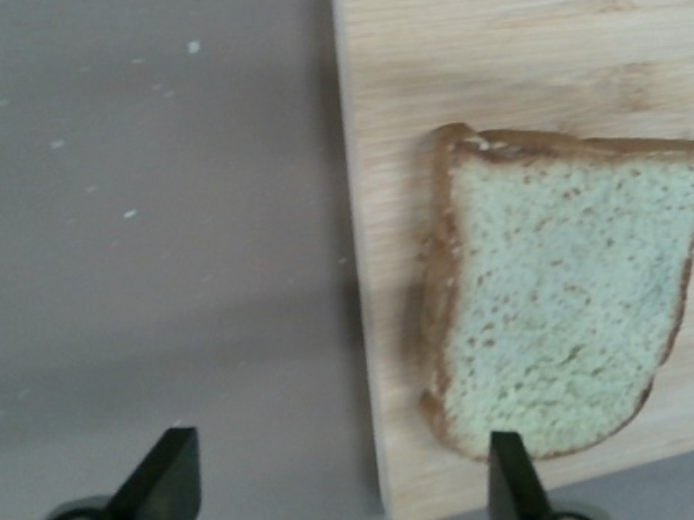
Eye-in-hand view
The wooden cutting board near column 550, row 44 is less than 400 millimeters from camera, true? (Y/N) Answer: Y
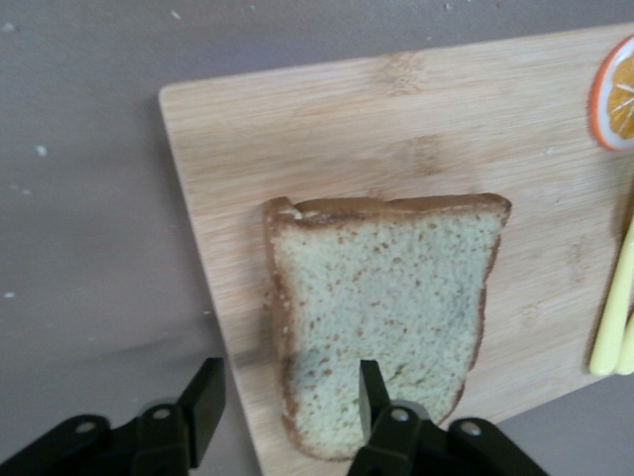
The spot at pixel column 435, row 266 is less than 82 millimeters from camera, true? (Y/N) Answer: N
